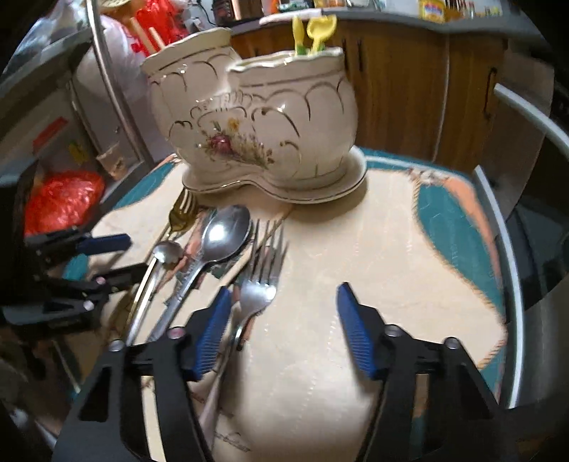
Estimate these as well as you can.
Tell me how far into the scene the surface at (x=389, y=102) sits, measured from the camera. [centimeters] 74.3 centimeters
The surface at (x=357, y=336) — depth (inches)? 3.3 inches
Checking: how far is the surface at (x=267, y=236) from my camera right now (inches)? 6.5 inches
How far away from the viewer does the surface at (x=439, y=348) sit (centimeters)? 6.2 centimeters
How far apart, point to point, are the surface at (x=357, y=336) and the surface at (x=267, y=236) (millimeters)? 102 millimeters
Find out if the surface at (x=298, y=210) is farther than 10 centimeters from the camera yes
